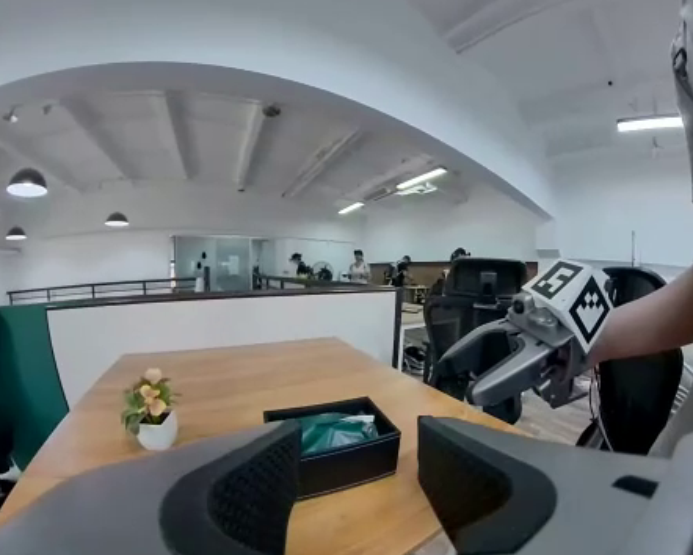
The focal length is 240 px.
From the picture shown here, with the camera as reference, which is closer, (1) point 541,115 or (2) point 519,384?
(2) point 519,384

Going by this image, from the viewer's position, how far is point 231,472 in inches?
2.30

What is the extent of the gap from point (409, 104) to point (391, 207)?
4.347 metres

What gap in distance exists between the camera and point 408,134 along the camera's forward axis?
1.660m

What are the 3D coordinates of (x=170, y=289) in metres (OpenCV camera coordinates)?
(-4.045, 0.202, 4.752)

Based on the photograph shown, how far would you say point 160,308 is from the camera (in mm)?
868

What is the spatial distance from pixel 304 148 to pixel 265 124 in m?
0.949

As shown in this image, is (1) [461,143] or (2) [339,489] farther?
(1) [461,143]

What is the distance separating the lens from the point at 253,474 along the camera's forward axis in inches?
2.65

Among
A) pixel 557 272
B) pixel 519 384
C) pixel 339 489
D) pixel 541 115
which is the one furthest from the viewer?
pixel 541 115

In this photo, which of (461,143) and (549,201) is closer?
(461,143)

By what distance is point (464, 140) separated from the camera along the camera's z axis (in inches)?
72.92

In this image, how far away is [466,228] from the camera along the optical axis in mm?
4482

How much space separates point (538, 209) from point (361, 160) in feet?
10.980

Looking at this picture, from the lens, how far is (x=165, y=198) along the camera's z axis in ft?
15.546

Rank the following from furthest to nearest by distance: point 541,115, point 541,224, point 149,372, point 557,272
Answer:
1. point 541,224
2. point 541,115
3. point 149,372
4. point 557,272

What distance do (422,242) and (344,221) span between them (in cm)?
205.6

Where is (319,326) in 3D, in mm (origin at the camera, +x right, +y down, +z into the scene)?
(-145, 257, 1211)

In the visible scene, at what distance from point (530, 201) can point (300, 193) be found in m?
4.865

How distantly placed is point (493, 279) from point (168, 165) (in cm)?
630.8

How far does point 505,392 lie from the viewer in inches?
7.12

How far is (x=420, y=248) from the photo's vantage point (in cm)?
520.7

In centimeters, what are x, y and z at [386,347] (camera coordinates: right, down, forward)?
(25.5, 44.6, 145.1)
